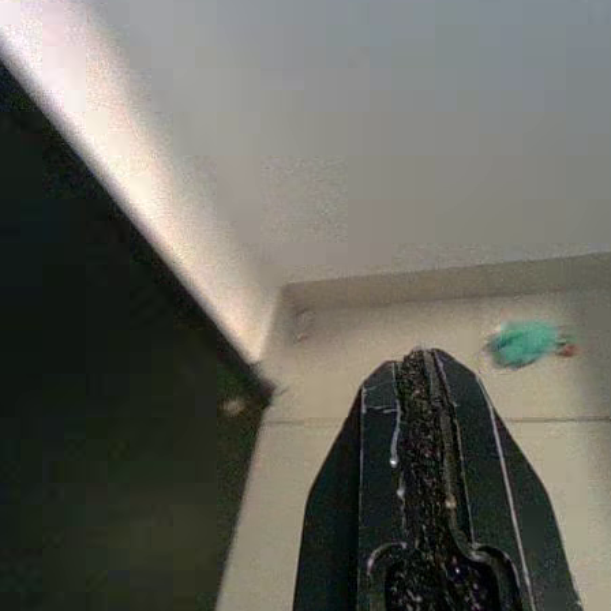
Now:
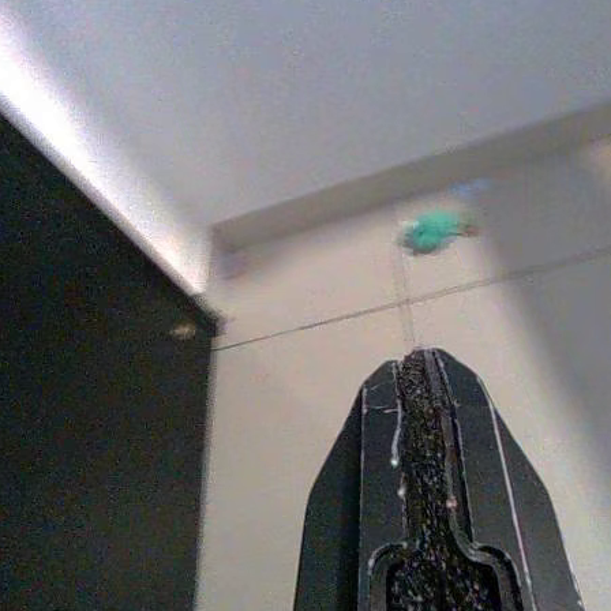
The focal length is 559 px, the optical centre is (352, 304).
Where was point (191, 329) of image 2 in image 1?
[244, 403]
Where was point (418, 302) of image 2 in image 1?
hidden
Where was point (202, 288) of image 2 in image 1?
[261, 355]
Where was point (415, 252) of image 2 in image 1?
[500, 365]
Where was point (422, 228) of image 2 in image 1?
[513, 337]
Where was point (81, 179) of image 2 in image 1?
[156, 239]
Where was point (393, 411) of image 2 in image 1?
on the gripper
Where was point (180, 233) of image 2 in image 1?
[250, 294]
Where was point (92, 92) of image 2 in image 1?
[186, 141]
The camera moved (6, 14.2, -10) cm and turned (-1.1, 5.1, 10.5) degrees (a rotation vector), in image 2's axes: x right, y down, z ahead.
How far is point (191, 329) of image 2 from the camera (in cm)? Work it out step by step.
Same point in image 1: (244, 403)
Lens distortion: small
With the camera's turn undone = (244, 403) rotated by (1.1, -5.1, -10.5) degrees = (212, 417)
Disparity in y = 417 - 329 = 88 px
Pixels from centre = 417 - 304 = 113 px
Depth = (focal length * move down - pixels from centre * move ahead) / disparity = (559 * 14.2 - 113 * (-10)) / 88 = (7937.8 - (-1130)) / 88 = 9067.8 / 88 = 103.0 cm
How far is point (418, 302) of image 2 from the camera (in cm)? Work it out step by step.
Same point in image 1: hidden, so can't triangulate
Depth ≈ 102.0 cm
